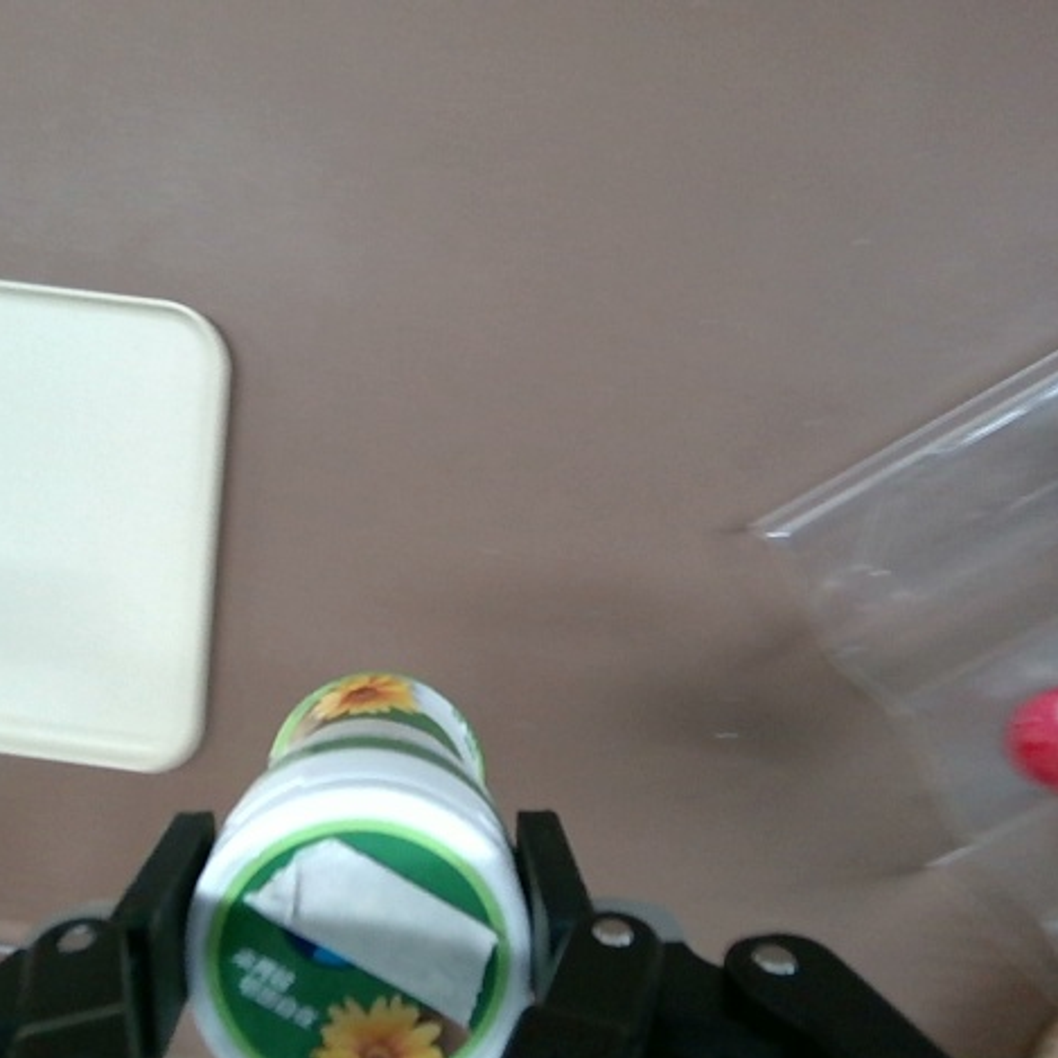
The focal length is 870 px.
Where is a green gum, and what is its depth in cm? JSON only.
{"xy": [357, 910], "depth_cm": 12.9}
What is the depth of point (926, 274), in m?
0.452
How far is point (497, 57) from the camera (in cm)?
43.9
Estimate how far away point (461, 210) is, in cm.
45.3
